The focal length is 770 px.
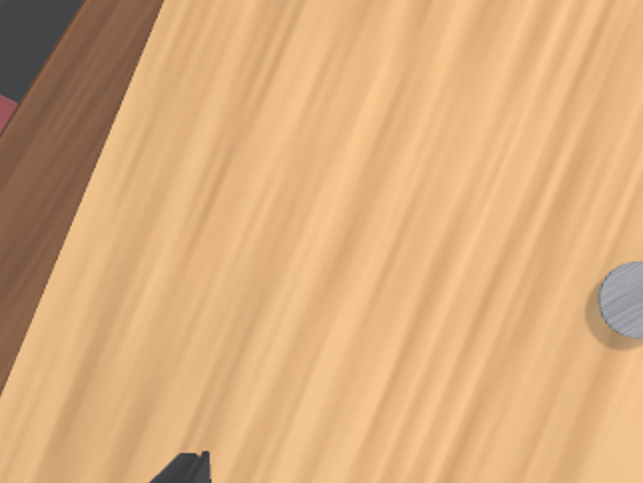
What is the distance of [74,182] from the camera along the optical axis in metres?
0.198

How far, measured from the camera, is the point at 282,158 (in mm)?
191

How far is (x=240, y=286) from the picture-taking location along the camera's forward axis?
19.0cm

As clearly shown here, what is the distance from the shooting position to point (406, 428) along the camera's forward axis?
0.594 ft

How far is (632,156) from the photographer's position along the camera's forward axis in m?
0.179

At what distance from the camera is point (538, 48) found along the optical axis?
7.27 inches

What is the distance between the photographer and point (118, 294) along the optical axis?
19.4cm

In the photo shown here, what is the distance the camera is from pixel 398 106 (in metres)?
0.188

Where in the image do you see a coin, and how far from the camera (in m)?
(638, 300), 0.174 m
